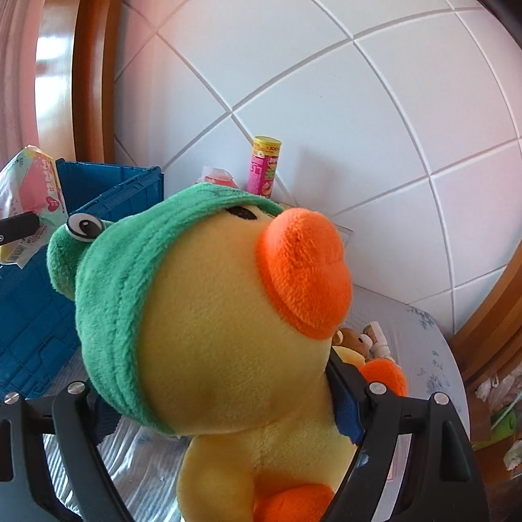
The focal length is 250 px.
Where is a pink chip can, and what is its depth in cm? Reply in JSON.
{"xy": [264, 147], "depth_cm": 52.9}
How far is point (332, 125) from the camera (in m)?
0.528
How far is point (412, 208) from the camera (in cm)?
54.9
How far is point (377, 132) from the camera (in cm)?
48.3
